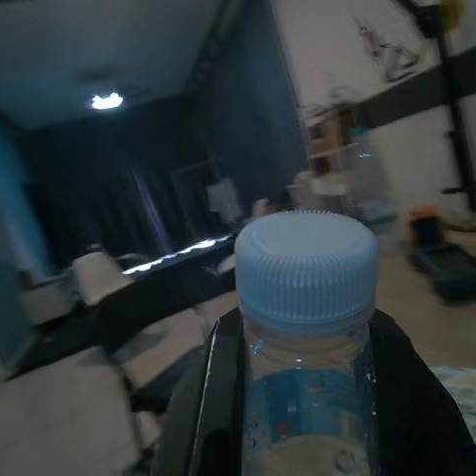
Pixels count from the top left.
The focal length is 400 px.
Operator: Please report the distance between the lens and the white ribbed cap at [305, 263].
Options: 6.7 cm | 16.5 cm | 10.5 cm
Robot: 6.7 cm
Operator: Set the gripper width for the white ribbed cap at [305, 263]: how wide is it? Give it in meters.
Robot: 0.026 m.
